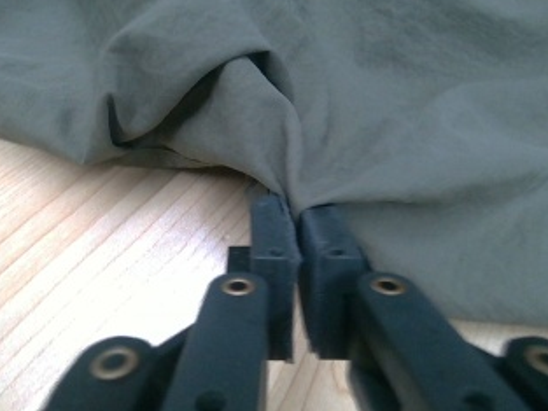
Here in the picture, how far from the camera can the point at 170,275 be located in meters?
0.143

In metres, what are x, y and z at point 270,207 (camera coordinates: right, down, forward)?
(-0.001, 0.000, 0.100)

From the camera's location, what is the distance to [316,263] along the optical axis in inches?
3.19

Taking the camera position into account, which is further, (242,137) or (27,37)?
(27,37)

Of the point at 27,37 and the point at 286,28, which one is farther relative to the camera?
the point at 27,37

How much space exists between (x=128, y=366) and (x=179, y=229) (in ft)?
0.325

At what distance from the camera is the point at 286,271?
80mm

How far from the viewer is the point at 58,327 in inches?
5.12

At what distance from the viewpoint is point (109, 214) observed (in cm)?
15.2

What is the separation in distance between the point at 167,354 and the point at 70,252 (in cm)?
10.3

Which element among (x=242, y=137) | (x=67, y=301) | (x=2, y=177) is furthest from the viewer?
(x=2, y=177)

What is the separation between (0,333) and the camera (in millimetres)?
127

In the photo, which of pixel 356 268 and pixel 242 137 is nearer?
pixel 356 268

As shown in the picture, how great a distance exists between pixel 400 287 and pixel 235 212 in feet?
0.312

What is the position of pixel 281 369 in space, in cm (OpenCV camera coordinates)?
(0.2, 5.7, 13.1)

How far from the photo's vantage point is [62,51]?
16.9 centimetres

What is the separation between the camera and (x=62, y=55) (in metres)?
0.168

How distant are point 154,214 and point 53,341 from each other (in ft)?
0.192

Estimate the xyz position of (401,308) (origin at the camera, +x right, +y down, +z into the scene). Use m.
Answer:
(0.022, 0.018, 0.067)

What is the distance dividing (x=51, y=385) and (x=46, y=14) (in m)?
0.176

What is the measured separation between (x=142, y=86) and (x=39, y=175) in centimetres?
7.2

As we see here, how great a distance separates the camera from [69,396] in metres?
0.050

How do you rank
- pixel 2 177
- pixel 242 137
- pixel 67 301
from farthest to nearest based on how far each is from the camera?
pixel 2 177 → pixel 67 301 → pixel 242 137
